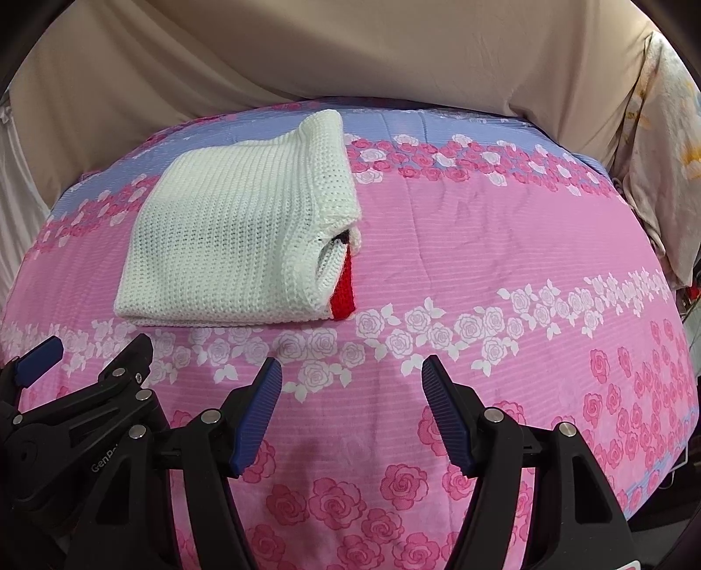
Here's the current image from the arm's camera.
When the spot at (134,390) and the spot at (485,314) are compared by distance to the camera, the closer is the spot at (134,390).
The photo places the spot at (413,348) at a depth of 19 cm.
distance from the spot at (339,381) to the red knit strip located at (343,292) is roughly 6 cm
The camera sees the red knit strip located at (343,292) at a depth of 20 cm.
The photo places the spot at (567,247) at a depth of 25 cm.
